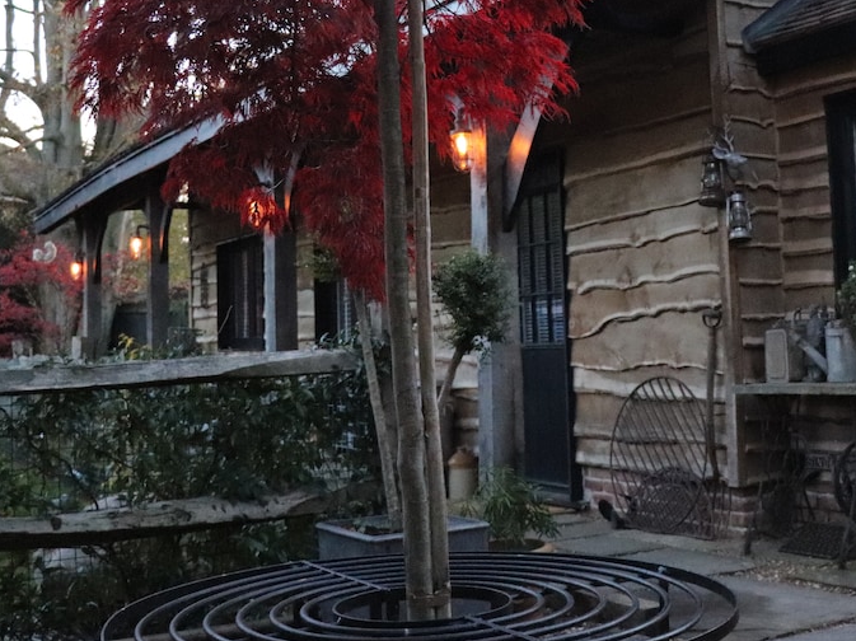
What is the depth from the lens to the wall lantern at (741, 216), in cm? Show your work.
Edges: (738, 190), (741, 242)
True size across the view: about 30.1 cm
Size in the image = sqrt((741 - 738)^2 + (242 - 190)^2) = 52 px
Focal length: about 1190 px
Distance = focal length * true size / size in the image = 1190 * 30.1 / 52 = 688.8 cm
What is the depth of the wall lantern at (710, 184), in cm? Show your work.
Edges: (715, 157), (708, 207)
True size across the view: about 29.1 cm
Size in the image = sqrt((715 - 708)^2 + (207 - 157)^2) = 50 px
Distance = focal length * true size / size in the image = 1190 * 29.1 / 50 = 692.6 cm
